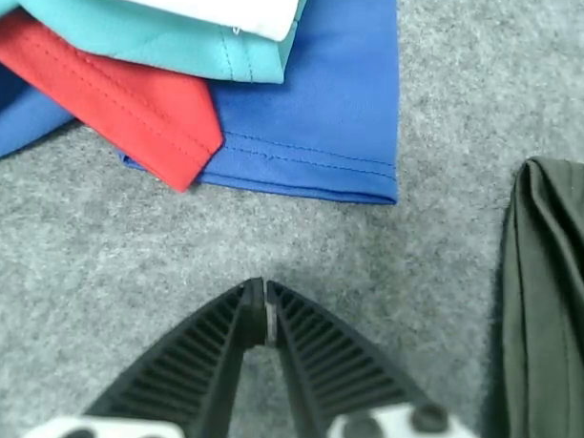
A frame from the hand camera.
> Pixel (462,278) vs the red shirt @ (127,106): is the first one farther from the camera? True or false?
True
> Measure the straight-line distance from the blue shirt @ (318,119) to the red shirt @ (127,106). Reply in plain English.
It comes to 7.1 centimetres.
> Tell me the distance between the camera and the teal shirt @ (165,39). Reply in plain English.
Its depth is about 12.7 centimetres.
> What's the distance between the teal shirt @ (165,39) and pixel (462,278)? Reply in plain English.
My estimate is 13.9 centimetres.
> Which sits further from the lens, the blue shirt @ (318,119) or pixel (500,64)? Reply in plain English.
Pixel (500,64) sits farther back.
